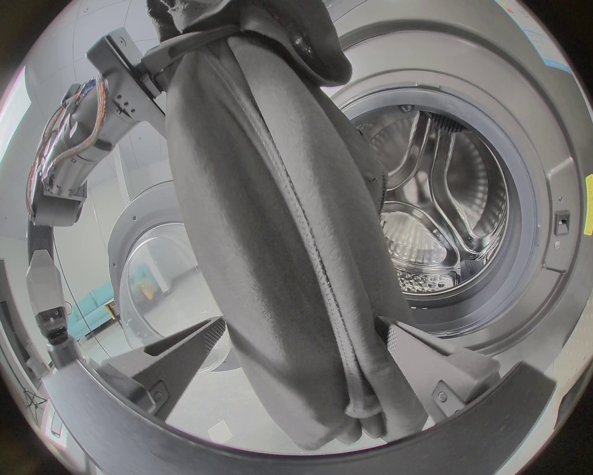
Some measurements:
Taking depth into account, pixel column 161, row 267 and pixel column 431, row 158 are 63.8 cm apart.
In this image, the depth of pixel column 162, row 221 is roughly 24.7 cm.
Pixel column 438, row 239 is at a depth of 34.8 cm.
